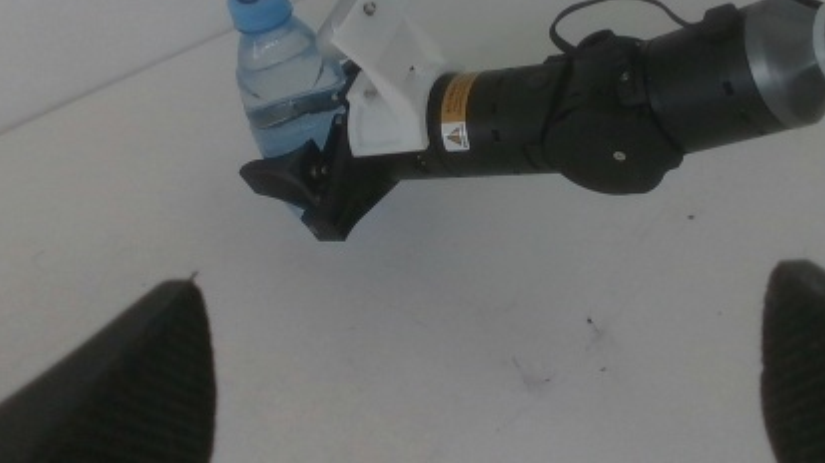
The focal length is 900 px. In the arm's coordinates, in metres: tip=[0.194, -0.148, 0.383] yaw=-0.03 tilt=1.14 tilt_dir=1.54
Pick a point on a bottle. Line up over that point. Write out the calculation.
Bottle: at (278, 74)
Spot straight below the gripper: below the picture
Error right in the picture ≈ -0.096 m
Error up in the picture ≈ 0.268 m
Picture right, in the arm's axes = (cos(yaw), sin(yaw)) = (cos(-0.03), sin(-0.03)) = (1.000, -0.030)
Picture up, in the arm's axes = (-sin(yaw), cos(yaw)) = (0.030, 1.000)
Move = error right × picture right + error up × picture up = -0.096 × (1.000, -0.030) + 0.268 × (0.030, 1.000) = (-0.088, 0.271) m
Goal = tip + move = (0.194, -0.148) + (-0.088, 0.271) = (0.106, 0.123) m
Distance to move = √((-0.088)² + 0.271²) = 0.285 m
Lined up before moving (within 0.02 m)? 0.285 ≥ 0.02, so no
